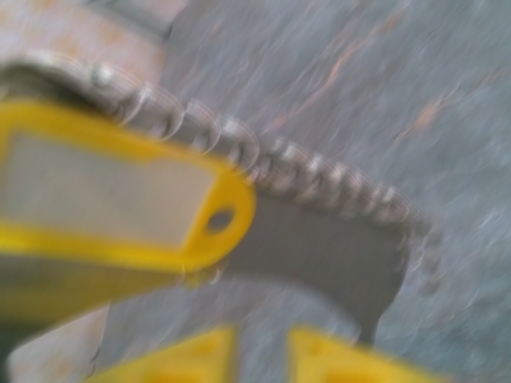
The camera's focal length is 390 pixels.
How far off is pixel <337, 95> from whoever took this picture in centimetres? 33.8 cm
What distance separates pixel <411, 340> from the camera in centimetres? 23.0 cm
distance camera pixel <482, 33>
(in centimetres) 24.7 cm
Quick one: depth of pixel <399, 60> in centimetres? 29.4 cm
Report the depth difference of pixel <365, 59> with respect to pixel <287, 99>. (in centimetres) -7.2 cm
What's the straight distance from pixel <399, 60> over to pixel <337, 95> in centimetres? 6.0 cm
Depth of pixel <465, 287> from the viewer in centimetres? 21.4 cm
